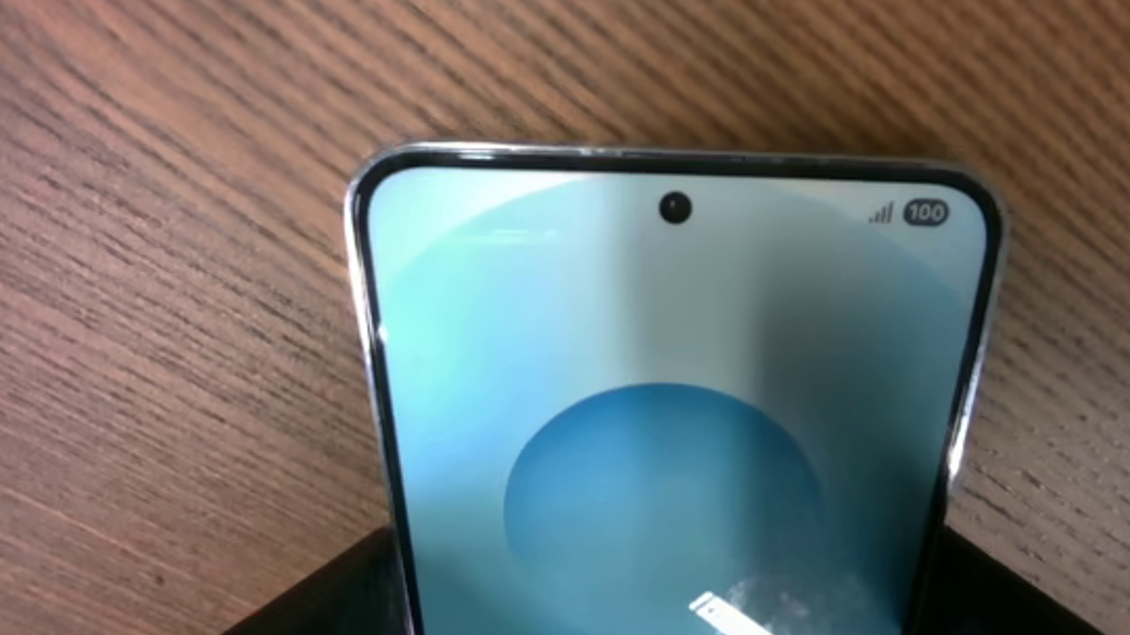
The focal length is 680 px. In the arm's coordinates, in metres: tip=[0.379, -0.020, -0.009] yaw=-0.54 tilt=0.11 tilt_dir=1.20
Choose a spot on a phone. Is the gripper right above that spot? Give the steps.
Phone: at (673, 326)
Spot straight below the gripper: (656, 564)
Error right in the picture ~ 0.002 m
Error up in the picture ~ 0.038 m
Picture right, in the arm's axes = (cos(yaw), sin(yaw)) = (cos(-0.54), sin(-0.54)) = (0.858, -0.514)
Picture up, in the arm's axes = (-sin(yaw), cos(yaw)) = (0.514, 0.858)
Move = error right * picture right + error up * picture up = 0.002 * (0.858, -0.514) + 0.038 * (0.514, 0.858) = (0.021, 0.032) m
New position = tip + move = (0.379, -0.020) + (0.021, 0.032) = (0.400, 0.012) m
Distance to move = sqrt(0.021**2 + 0.032**2) = 0.038 m
Lined up (within 0.02 m)? 0.038 >= 0.02, so no
